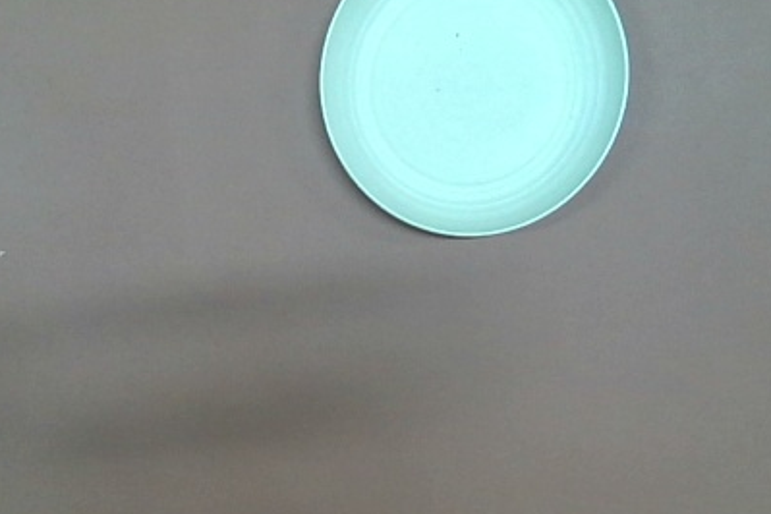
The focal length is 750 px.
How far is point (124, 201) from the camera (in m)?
0.60
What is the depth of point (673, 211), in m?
0.57
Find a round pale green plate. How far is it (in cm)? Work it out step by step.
Position in the image: (476, 60)
Edge pixels: (321, 77), (627, 77)
Size in the image = 627 - 321 = 306 px
True size ≈ 22.4 cm
Distance = focal length * true size / size in the image = 750 * 22.4 / 306 = 54.9 cm
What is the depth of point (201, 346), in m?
0.61
